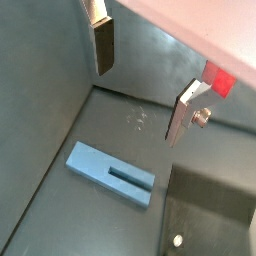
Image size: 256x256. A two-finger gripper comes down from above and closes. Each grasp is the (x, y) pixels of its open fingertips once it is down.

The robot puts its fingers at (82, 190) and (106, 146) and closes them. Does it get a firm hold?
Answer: Yes

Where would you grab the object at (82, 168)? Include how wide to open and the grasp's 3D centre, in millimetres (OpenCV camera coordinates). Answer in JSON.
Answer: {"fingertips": [[101, 195], [116, 154]], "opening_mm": 62, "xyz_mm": [-27, 58, 273]}

